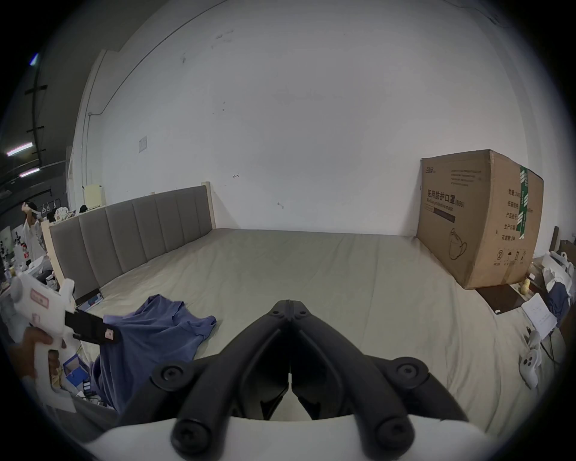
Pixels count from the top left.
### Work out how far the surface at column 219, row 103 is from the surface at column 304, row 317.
1501 mm.

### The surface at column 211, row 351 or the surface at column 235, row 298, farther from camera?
The surface at column 235, row 298.

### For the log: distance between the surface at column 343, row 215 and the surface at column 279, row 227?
446 mm.

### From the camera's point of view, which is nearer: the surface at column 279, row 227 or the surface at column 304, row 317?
The surface at column 304, row 317.

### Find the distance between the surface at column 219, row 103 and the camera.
1026 mm.

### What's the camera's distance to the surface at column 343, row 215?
1047 mm.

